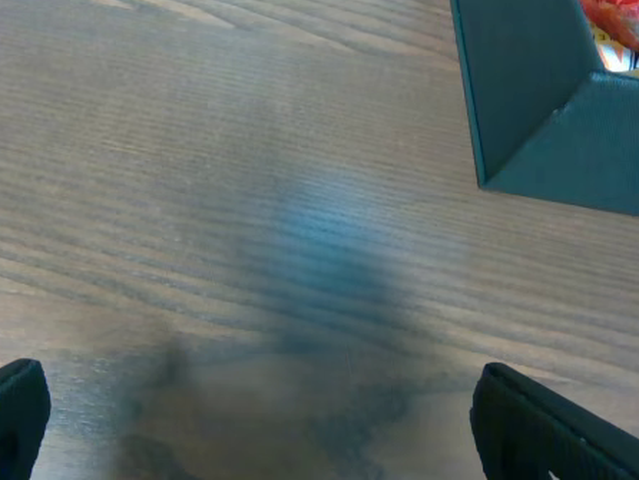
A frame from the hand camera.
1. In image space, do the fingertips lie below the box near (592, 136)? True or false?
True.
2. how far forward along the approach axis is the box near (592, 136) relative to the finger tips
4.8 in.
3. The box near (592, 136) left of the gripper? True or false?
False.
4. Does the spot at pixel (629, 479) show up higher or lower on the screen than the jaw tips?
Lower.
